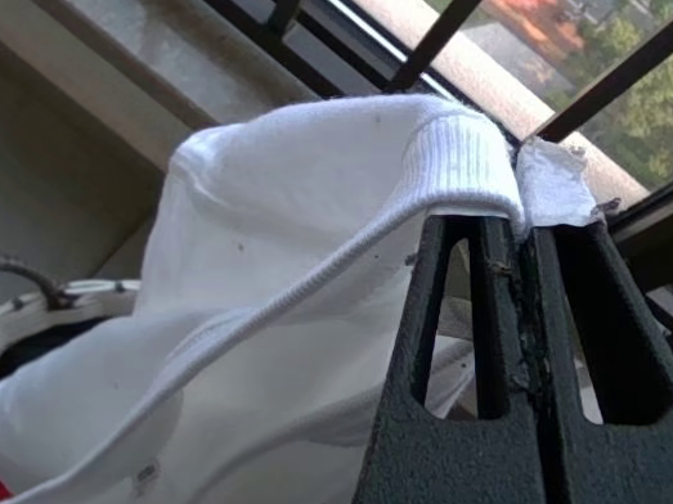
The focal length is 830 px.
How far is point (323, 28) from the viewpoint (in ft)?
2.189

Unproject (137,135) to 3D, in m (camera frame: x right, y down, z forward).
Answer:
(-0.172, -0.103, 0.769)

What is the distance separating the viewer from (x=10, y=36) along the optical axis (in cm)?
75.7

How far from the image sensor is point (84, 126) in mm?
830

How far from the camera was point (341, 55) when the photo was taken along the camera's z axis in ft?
2.219

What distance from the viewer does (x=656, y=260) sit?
25.97 inches

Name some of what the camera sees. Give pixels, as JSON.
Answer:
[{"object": "white garment", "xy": [254, 298]}]

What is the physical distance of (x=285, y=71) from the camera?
0.696m

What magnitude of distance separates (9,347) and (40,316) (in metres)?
0.031

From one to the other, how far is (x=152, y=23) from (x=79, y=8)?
5.6 cm

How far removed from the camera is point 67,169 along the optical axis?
86.2 cm

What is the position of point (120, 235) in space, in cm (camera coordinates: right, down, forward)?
(-20.6, -1.6, 86.0)

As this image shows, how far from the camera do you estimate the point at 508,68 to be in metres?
0.618
